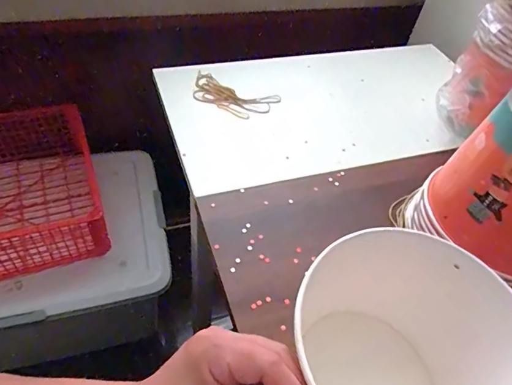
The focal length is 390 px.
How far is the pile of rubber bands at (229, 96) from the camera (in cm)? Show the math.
Edge pixels: (196, 75), (280, 102)
Actual size ≈ 13.8 cm
Size in the image = sqrt((280 - 196)^2 + (102 - 75)^2) = 88 px
Depth = focal length * actual size / size in the image = 390 * 13.8 / 88 = 61.2 cm
